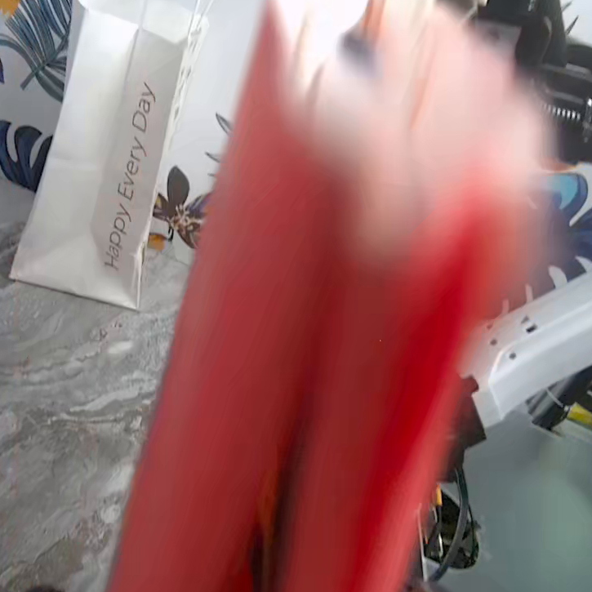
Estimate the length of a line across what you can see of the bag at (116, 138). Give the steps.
True size ≈ 10.0 cm
Opposite edges: (57, 124), (164, 150)
Size in the image = √((164 - 57)² + (150 - 124)²) = 110 px
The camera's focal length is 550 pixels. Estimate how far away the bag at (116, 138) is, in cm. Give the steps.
Distance from the camera = focal length × true size / size in the image = 550 × 10.0 / 110 = 50.0 cm
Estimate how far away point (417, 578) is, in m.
0.467
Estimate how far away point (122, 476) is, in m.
0.446
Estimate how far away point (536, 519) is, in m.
0.590
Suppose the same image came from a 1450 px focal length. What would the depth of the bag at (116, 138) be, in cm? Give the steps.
Distance from the camera = focal length × true size / size in the image = 1450 × 10.0 / 110 = 131.8 cm
